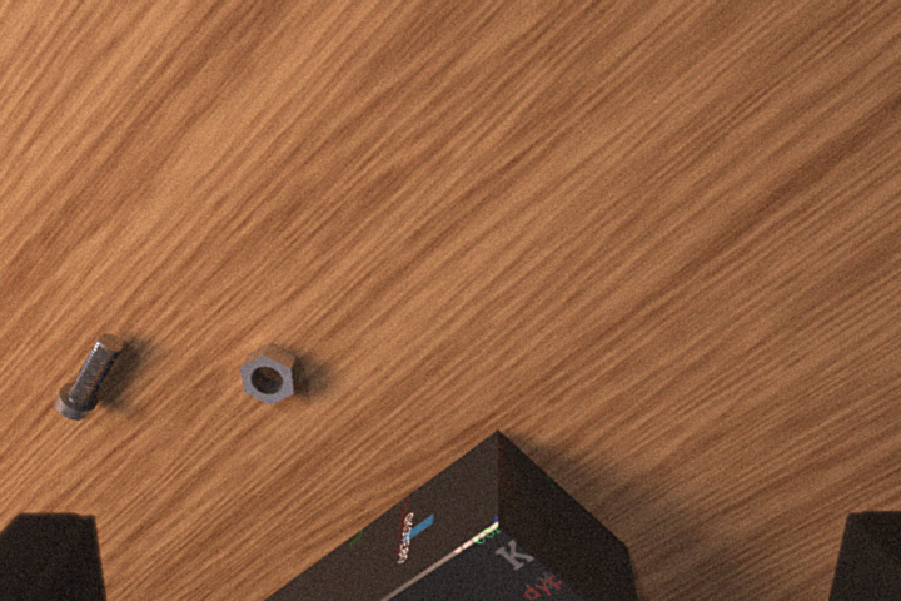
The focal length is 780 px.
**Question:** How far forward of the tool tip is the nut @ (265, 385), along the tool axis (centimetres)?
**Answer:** That'd be 14.6 centimetres.

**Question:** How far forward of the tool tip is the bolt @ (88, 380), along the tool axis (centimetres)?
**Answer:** That'd be 14.7 centimetres.

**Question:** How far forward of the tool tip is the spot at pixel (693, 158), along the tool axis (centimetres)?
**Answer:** That'd be 12.5 centimetres.

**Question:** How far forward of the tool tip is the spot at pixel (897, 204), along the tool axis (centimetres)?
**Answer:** That'd be 12.0 centimetres.

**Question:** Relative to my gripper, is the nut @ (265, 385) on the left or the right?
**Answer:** Left for the nut @ (265, 385).

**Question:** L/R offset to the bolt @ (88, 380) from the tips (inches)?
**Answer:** My estimate is 4.3 inches left.

